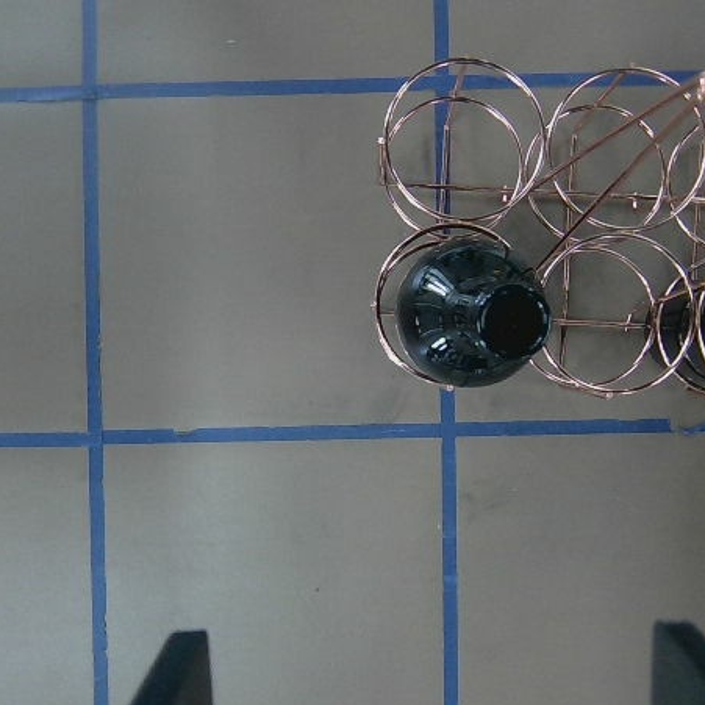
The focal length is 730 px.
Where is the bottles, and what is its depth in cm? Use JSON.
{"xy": [471, 313], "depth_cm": 25.1}
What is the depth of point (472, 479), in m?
0.499
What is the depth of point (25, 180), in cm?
49.6
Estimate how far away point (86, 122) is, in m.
0.495
